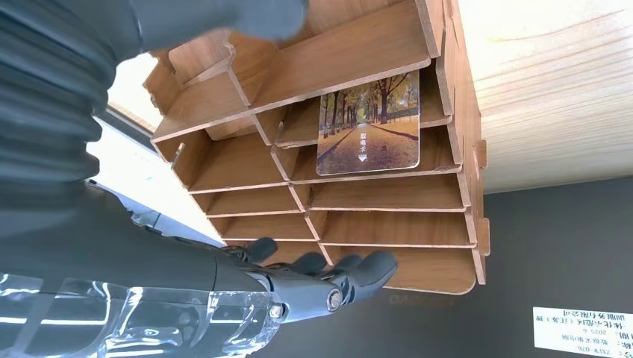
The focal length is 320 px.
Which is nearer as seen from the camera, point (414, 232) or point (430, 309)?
point (414, 232)

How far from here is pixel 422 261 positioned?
0.706 ft

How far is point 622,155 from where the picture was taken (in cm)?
26.2

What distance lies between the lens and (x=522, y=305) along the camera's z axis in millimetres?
250

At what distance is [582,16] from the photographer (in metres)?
0.190

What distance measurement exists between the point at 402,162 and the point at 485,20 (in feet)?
0.418

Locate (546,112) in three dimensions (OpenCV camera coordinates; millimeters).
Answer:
(179, -55, 246)

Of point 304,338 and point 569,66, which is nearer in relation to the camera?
point 569,66

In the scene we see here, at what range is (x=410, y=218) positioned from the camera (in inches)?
8.31

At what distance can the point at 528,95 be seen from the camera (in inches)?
9.38

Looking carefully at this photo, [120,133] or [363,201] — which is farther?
[120,133]

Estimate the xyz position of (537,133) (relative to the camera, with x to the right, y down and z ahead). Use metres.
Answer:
(0.184, -0.041, 0.264)

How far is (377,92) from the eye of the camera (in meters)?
0.167

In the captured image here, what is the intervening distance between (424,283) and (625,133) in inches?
7.95

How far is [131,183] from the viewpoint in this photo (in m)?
0.546

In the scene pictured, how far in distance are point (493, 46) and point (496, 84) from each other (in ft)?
0.107

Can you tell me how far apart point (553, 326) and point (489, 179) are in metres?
0.139
